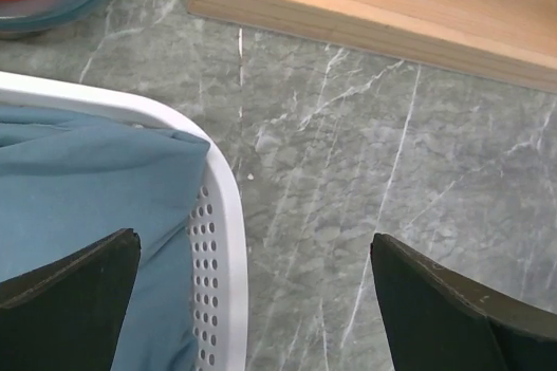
gripper advance needed to reach the basket at column 215, row 223: 2.6 in
TCP to the fabric at column 36, row 183 along tool axis: 2.6 in
the fabric at column 36, row 183 side relative to gripper (left/right): Left
lateral correction for the basket at column 215, row 223: Left
